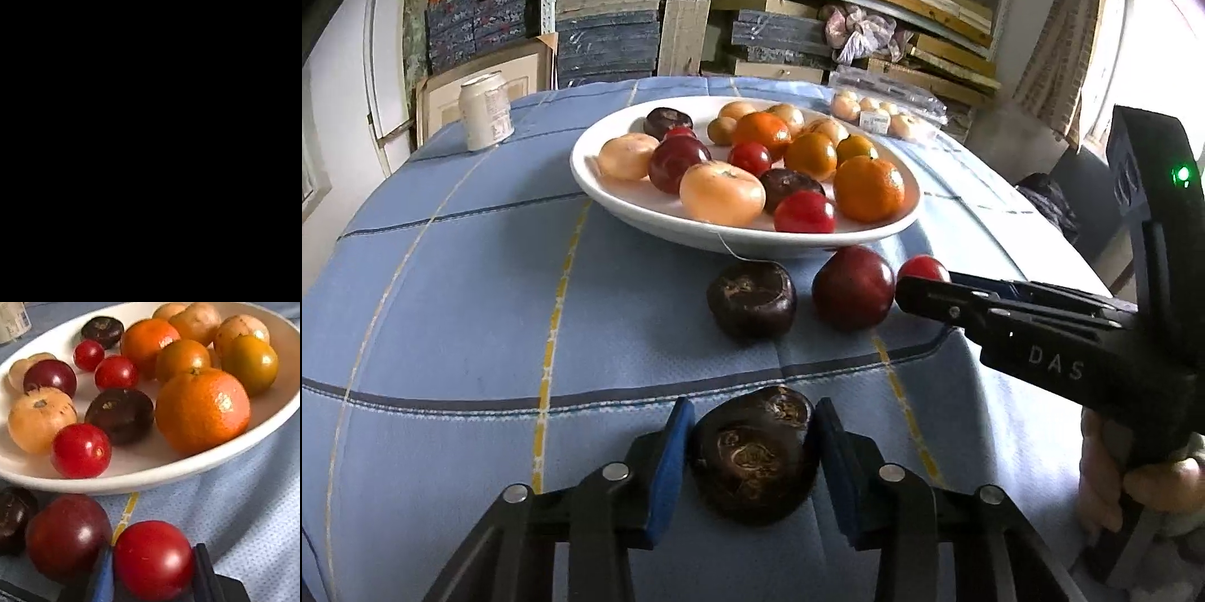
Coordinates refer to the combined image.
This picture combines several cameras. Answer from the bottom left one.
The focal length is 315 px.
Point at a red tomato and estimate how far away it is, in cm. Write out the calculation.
Location: (154, 560)
Endpoints: (114, 563), (192, 559)
Size in pixels = √((192 − 114)² + (563 − 559)²) = 78 px
True size ≈ 3.0 cm
Depth = focal length × true size / size in pixels = 315 × 3.0 / 78 = 12.1 cm
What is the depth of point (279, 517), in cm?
14.1
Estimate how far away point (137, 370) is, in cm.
21.6
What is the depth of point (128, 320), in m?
0.302
